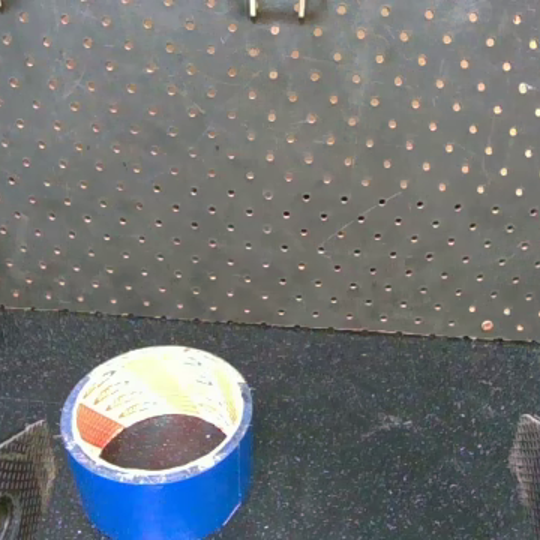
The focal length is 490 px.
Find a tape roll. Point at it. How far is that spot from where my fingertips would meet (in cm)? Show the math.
Where the fingertips would meet: pixel (285, 425), depth ≈ 9.9 cm
Tape roll: pixel (177, 501), depth ≈ 21.5 cm
Forward = object depth − fingertip depth = 21.5 − 9.9 = 11.6 cm
Right of the fingertips ≈ -4.7 cm
Down from the fingertips ≈ 6.9 cm
Total distance = √(forward² + right² + down²) = √(11.6² + (-4.7)² + 6.9²) = 14.3 cm
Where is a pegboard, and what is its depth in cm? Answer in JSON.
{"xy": [464, 167], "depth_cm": 32.2}
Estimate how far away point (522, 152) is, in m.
0.317
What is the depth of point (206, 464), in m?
0.216
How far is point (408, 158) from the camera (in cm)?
32.2
